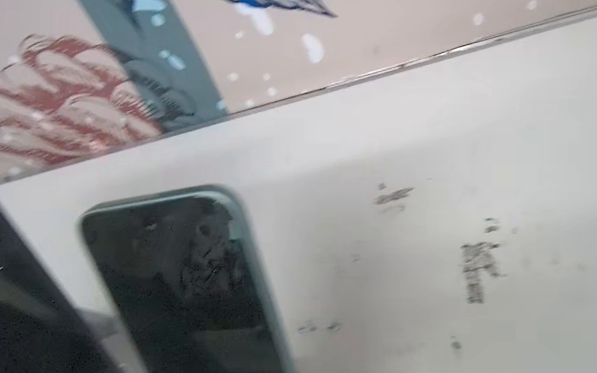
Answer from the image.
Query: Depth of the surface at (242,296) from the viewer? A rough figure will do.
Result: 7 inches.
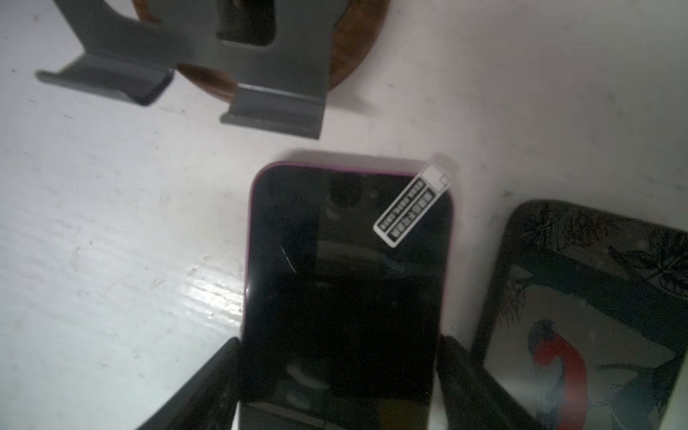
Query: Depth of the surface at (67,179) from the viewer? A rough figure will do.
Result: 4 inches.
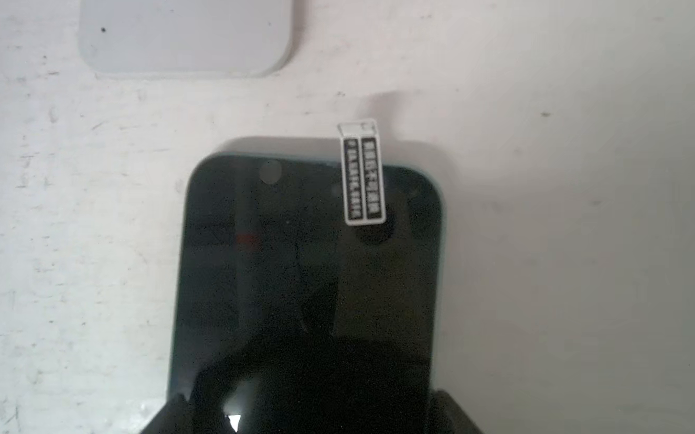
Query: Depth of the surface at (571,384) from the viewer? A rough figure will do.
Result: 4 inches.
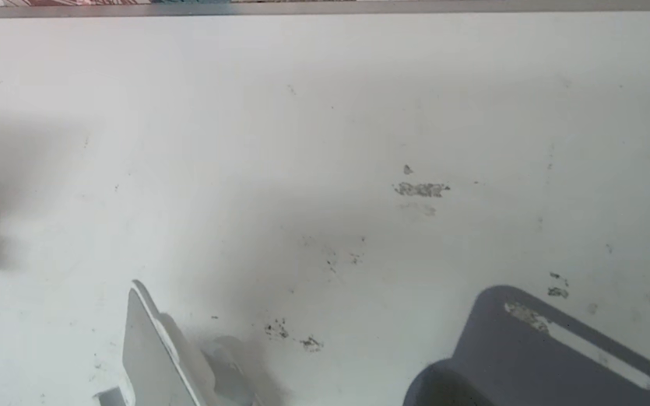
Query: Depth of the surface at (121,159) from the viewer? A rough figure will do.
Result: 15 inches.
